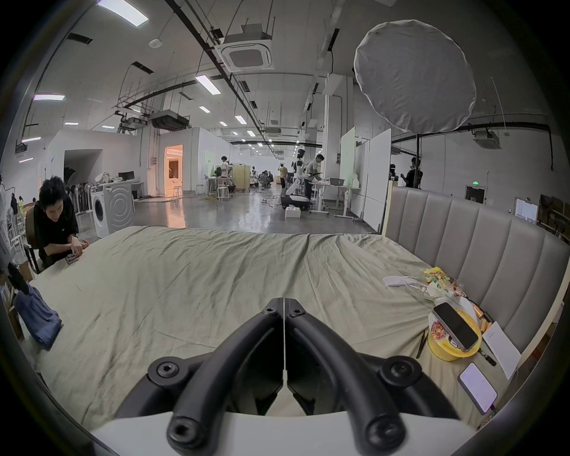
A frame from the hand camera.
### I want to know how far pixel [379, 141] is from the camera. Answer in m.
About 2.44 m from the camera.

### I want to know how far pixel [407, 353] is from the camera. Answer in m.
About 0.25 m from the camera.

### I want to know how far pixel [294, 171] is from the camera. Answer in m.
About 4.06 m from the camera.

### I want to know how far pixel [234, 104] is from the camera. Answer in m.
About 5.66 m from the camera.

### I want to know how far pixel [205, 192] is from the camera. Answer in m.
About 6.35 m from the camera.

### I want to know how far pixel [353, 229] is from the camera. Answer in m.
About 2.90 m from the camera.

### Checking: how far is pixel [363, 291] from my camera right now? Answer in m.
It's about 0.49 m away.

